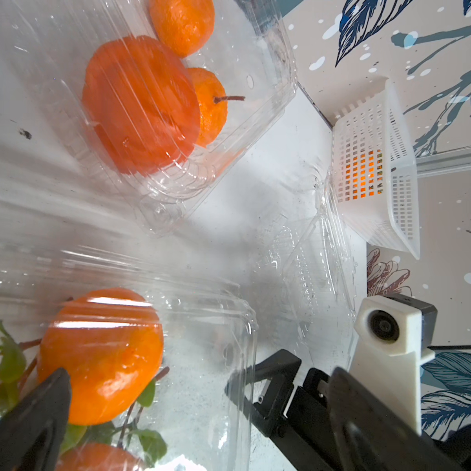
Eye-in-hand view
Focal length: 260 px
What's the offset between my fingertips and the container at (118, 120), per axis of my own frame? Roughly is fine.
left: 44 mm, up: 73 mm, forward: 96 mm
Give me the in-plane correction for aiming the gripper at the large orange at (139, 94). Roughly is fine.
left: 32 mm, up: 85 mm
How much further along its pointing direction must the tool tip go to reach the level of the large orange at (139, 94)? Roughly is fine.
~100 mm
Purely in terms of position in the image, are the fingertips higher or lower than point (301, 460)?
higher
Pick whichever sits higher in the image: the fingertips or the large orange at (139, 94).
the large orange at (139, 94)
